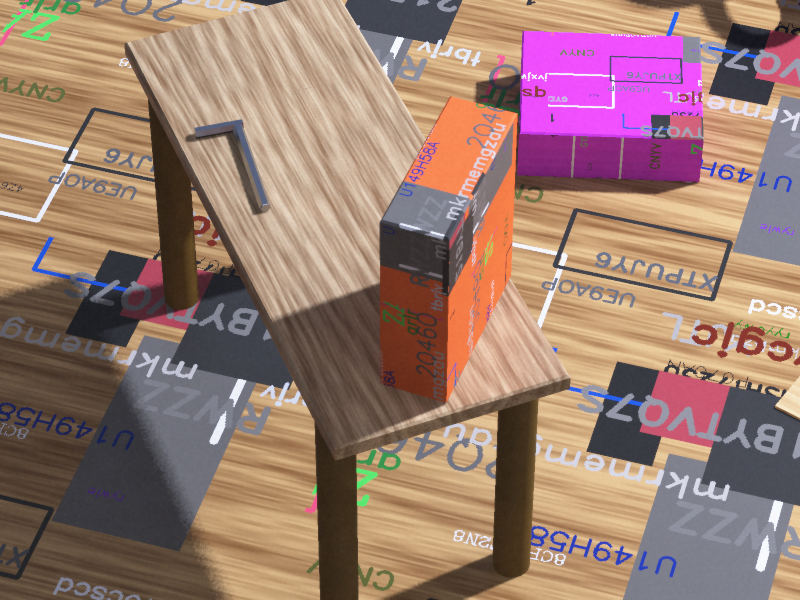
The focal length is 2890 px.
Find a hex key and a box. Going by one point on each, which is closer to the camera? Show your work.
Hex key: pixel (245, 155), depth ~ 111.4 cm
Box: pixel (447, 248), depth ~ 97.4 cm
Compare the depths: 97.4 < 111.4
Closer: box
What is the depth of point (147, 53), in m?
1.162
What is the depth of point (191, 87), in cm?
114.7
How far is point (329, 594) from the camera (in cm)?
110.5
